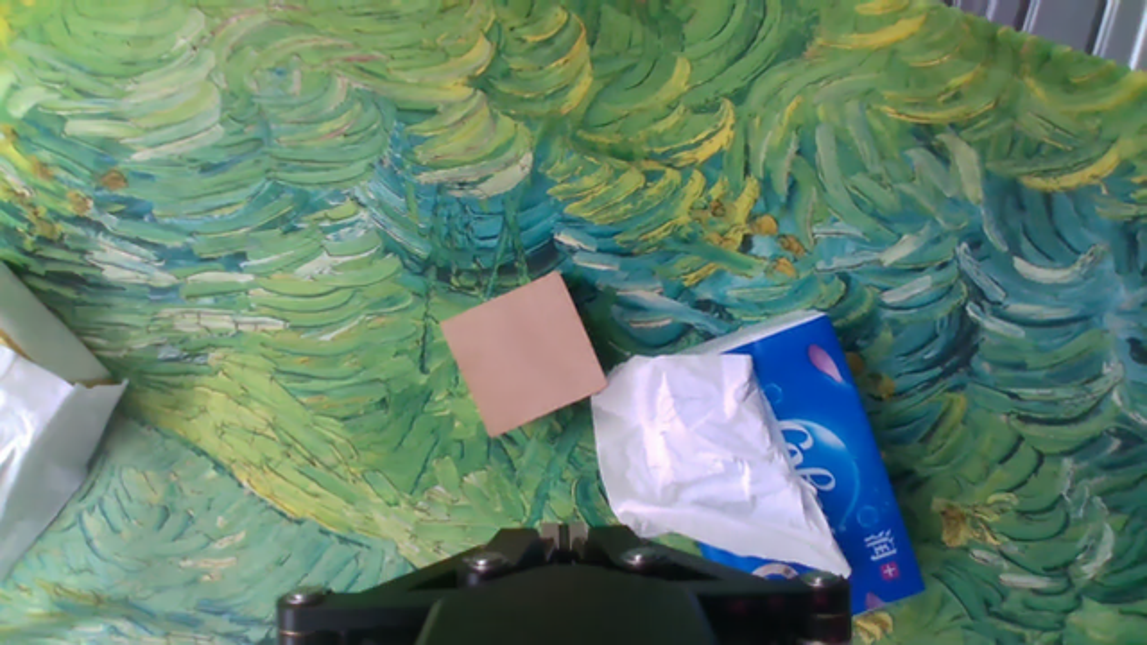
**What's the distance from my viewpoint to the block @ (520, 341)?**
369 millimetres.

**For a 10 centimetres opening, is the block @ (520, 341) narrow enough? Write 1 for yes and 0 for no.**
1

